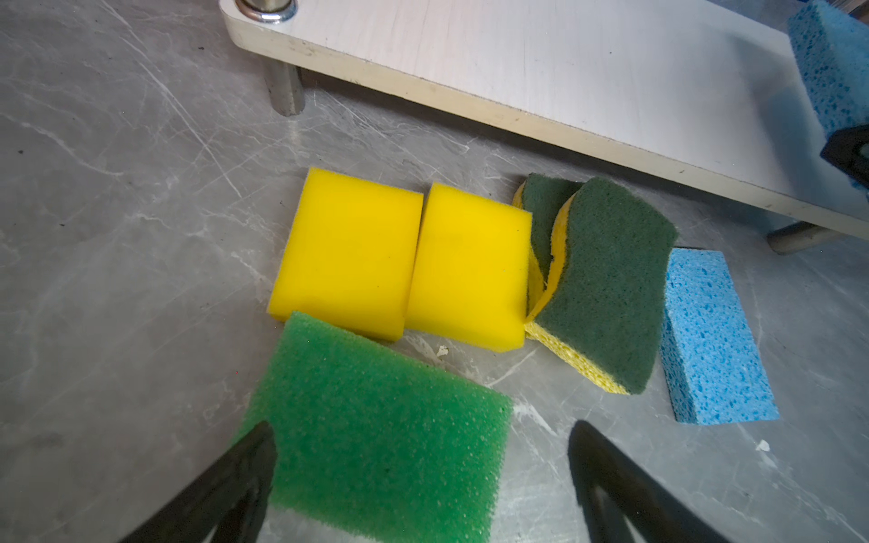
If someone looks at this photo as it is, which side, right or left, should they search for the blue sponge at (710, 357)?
right
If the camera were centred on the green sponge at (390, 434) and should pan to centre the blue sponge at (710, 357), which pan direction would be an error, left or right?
left
